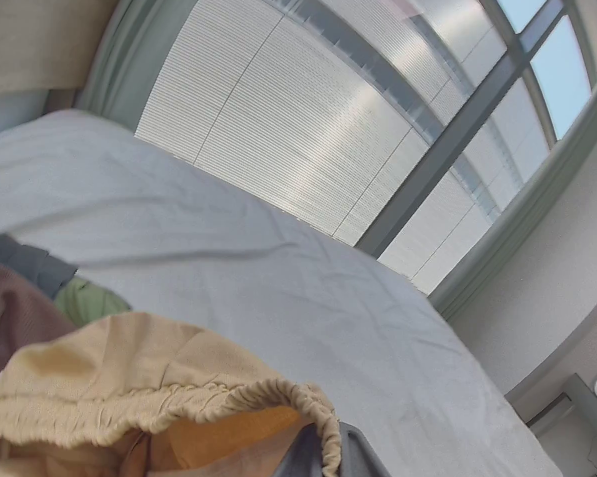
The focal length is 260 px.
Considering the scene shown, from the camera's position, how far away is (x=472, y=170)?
1.443 meters

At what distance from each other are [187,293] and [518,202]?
2.069 metres

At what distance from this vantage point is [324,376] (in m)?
0.392

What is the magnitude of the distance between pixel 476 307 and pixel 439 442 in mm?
1811

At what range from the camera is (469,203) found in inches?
61.05

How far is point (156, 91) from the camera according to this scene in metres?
0.946

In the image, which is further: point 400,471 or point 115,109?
point 115,109

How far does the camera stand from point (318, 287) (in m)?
0.680

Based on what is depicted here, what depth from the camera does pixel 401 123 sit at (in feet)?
4.256

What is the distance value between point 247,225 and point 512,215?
1.813 metres

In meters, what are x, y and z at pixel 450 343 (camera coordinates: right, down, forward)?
(0.684, 0.453, 0.973)

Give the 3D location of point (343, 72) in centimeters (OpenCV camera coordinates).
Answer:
(19.0, -77.5, 111.4)

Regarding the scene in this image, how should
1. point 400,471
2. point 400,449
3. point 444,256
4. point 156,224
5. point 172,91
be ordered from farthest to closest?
point 444,256, point 172,91, point 156,224, point 400,449, point 400,471

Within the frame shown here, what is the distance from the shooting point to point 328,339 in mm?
489

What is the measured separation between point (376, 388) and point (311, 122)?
1128 millimetres

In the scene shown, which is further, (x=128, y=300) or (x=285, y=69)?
(x=285, y=69)

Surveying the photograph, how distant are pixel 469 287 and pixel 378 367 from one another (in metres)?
1.664

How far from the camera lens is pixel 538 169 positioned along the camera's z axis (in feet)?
4.743

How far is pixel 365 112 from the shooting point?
122.7 centimetres

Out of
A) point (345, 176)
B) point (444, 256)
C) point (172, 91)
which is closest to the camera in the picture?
point (172, 91)

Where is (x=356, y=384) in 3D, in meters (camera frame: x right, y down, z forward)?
(0.103, 0.263, 0.411)

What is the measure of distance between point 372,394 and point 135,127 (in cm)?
119.2
